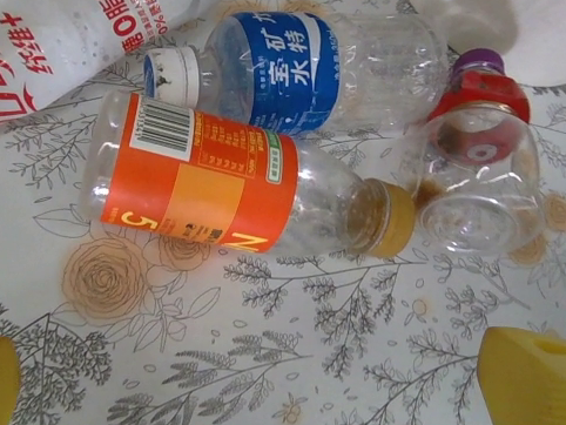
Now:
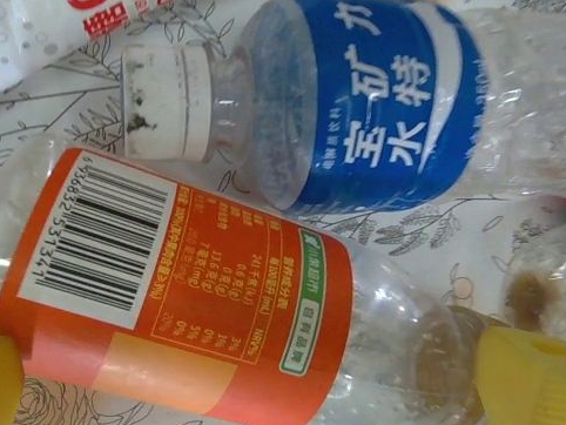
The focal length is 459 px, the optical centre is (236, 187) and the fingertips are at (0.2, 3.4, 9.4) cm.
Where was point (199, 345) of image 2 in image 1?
[223, 168]
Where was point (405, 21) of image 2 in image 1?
[288, 17]
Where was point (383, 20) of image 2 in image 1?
[277, 17]
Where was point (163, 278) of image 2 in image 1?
[199, 136]
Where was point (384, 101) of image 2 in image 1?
[284, 50]
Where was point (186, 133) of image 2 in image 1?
[186, 87]
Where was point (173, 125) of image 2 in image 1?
[179, 82]
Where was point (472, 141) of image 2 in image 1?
[336, 69]
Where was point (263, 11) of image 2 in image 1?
[217, 26]
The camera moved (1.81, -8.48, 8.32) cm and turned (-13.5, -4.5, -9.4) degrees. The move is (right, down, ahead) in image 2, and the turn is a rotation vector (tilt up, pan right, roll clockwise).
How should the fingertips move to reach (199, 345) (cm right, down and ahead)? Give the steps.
Match in image 1: (223, 168)
Lens distortion: small
Corrected for the turn = (223, 168) rotated by (13.5, 4.5, 9.4) degrees = (272, 58)
Disparity in y = 58 − 345 = -287 px
Pixels from centre = 58 − 187 = -129 px
Depth = (focal length × move down − pixels from centre × move ahead) / disparity = (459 × (-8.48) − (-129) × 8.32) / (-287) = (-3892.32 − (-1073.28)) / (-287) = -2819.04 / (-287) = 9.8 cm
Right of the camera = (x − centre x) × depth / focal length = (199 − 236) × 9.8 / 459 = -0.8 cm
Down from the camera = (y − centre y) × depth / focal length = (345 − 187) × 9.8 / 459 = 3.4 cm
From the fingertips = (right, down, depth) − fingertips = (-0.8, 3.4, 9.8) − (0.2, 3.4, 9.4) = (-1.0, 0.0, 0.4) cm
Is that point where the fingertips would close? yes
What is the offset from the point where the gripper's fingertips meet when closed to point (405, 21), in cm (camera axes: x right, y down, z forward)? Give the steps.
Match in image 1: (288, 17)
Lens distortion: small
Corrected for the turn = (288, 17) rotated by (13.5, 4.5, 9.4) degrees = (375, -108)
Disparity in y = -108 − 21 = -129 px
Pixels from centre = -108 − 187 = -295 px
Depth = (focal length × move down − pixels from centre × move ahead) / disparity = (459 × (-8.48) − (-295) × 8.32) / (-129) = (-3892.32 − (-2454.4)) / (-129) = -1437.92 / (-129) = 11.1 cm
Right of the camera = (x − centre x) × depth / focal length = (405 − 236) × 11.1 / 459 = 4.1 cm
Down from the camera = (y − centre y) × depth / focal length = (21 − 187) × 11.1 / 459 = -4.0 cm
From the fingertips = (right, down, depth) − fingertips = (4.1, -4.0, 11.1) − (0.2, 3.4, 9.4) = (3.9, -7.4, 1.7) cm
Is that point where the fingertips would close? no
